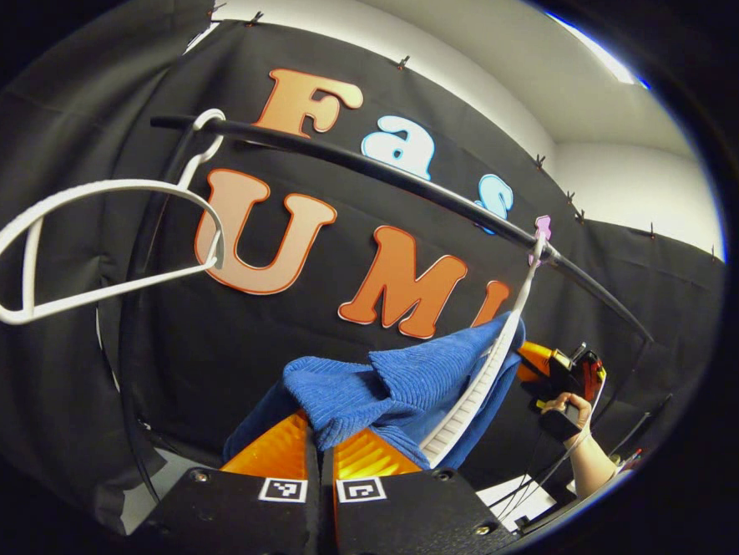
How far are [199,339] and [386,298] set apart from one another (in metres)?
0.505

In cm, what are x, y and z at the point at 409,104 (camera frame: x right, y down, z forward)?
(15.4, -60.0, 65.7)

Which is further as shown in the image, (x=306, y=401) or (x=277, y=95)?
(x=277, y=95)

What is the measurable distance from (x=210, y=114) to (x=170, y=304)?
0.575 metres

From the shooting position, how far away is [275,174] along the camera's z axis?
1.767 ft

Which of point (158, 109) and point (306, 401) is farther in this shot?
point (158, 109)

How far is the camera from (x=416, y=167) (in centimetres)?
69.5

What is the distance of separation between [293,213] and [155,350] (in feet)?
1.892

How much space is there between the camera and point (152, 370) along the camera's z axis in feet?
1.780

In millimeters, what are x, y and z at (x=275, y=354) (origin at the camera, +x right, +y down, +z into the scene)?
(-237, 229, 631)

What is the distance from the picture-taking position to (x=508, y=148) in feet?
2.743

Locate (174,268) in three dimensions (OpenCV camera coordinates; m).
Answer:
(-0.459, -0.025, 0.513)

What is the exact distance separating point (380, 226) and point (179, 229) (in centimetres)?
49.2

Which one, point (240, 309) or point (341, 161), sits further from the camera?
point (240, 309)

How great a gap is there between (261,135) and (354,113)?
0.554 m

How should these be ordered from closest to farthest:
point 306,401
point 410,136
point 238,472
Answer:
point 238,472, point 306,401, point 410,136

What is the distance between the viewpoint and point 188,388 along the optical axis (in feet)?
1.923

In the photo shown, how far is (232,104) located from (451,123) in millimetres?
672

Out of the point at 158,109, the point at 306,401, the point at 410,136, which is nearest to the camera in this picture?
the point at 306,401

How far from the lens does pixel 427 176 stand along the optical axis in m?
0.713

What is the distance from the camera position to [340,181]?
600mm

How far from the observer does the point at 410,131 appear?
670 millimetres

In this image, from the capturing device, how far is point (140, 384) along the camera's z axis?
1.742 feet
